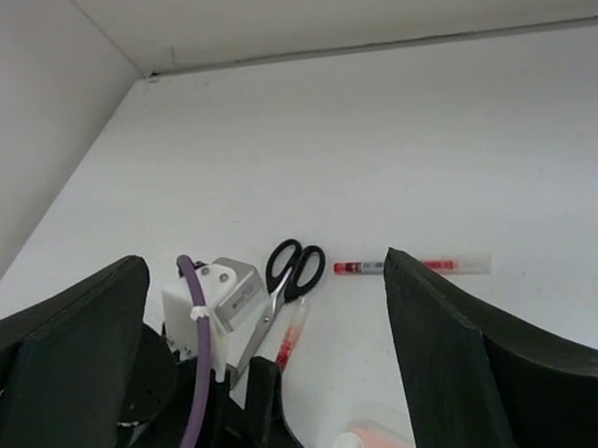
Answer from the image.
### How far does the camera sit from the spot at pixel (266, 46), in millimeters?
767 millimeters, roughly.

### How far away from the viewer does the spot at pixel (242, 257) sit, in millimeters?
Approximately 551 millimeters.

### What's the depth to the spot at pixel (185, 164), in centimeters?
Approximately 69.8 centimeters.

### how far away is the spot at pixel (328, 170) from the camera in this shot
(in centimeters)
Approximately 56.7 centimeters.

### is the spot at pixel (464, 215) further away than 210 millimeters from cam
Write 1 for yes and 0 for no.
1

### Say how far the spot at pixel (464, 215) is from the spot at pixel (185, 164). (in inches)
My estimate is 15.6 inches.

